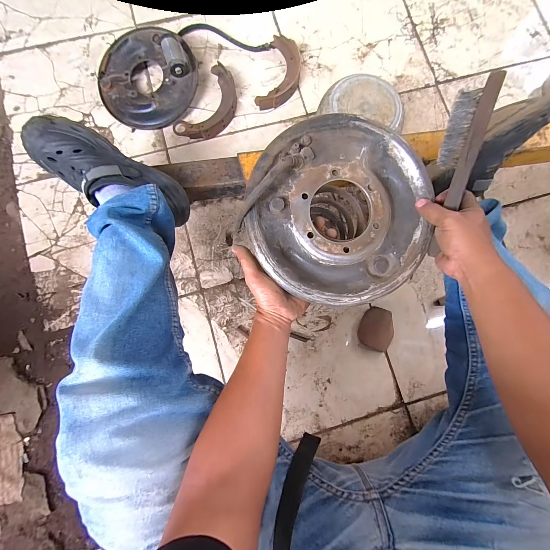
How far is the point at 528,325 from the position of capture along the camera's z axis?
26.1 cm

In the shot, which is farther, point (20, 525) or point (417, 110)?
point (417, 110)

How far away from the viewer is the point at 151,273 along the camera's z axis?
373mm

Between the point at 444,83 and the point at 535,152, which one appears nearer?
the point at 535,152

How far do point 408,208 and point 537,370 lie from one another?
24.4cm

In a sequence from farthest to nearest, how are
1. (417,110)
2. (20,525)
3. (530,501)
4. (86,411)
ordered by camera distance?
(417,110) → (20,525) → (530,501) → (86,411)

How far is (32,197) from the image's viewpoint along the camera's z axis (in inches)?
26.70

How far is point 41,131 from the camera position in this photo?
410mm

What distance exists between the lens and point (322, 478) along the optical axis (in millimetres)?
339

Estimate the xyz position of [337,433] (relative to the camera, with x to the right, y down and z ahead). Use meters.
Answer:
(0.149, 0.378, 0.623)

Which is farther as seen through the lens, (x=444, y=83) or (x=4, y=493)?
(x=444, y=83)

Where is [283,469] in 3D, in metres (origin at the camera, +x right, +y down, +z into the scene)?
(0.010, 0.244, 0.327)

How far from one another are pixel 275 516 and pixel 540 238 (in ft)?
2.98

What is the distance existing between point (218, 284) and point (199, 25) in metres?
0.75

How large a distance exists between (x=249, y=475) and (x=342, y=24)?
1.09 metres

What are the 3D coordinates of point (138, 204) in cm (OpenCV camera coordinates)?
(-22.2, -11.5, 42.4)

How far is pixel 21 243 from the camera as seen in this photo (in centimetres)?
66.1

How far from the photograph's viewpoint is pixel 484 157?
0.45m

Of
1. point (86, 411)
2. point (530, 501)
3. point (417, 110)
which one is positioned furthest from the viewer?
point (417, 110)

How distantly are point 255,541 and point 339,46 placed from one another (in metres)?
1.06

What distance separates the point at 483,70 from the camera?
2.497 feet

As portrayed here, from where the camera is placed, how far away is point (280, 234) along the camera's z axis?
38.6cm

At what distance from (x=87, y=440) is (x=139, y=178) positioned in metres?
0.40
